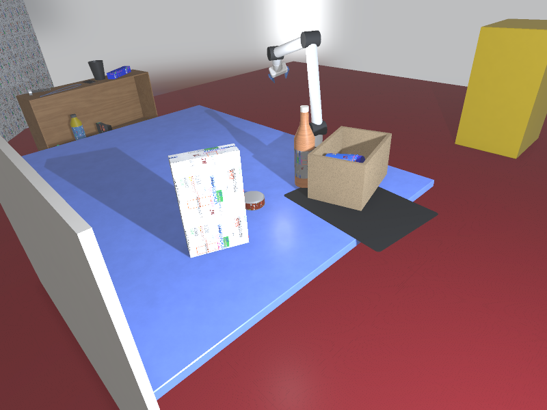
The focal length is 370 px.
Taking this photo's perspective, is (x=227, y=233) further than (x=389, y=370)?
No

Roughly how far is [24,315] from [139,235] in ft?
3.89

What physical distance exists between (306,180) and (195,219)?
51.3 cm

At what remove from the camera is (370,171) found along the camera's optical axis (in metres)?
1.23

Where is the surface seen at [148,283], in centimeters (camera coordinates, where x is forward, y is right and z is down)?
(99.8, -33.8, 21.3)

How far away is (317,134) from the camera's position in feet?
5.26

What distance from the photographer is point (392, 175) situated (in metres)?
1.46

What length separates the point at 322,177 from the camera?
126.5 centimetres

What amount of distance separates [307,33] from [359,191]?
27.59 inches

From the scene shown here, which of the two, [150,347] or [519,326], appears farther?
[519,326]

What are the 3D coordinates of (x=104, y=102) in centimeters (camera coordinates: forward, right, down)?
(230.6, -105.4, -64.1)

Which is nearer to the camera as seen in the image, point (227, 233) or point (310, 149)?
point (227, 233)

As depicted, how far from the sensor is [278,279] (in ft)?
3.25

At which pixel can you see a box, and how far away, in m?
[210,198], 1.010 m

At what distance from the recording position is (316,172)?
1.27m

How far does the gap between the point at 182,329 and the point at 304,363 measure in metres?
0.89

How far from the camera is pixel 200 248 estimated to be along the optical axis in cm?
107.8

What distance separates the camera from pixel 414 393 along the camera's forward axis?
56.82 inches

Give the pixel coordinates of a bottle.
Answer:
[303,147]

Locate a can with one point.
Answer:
[254,200]
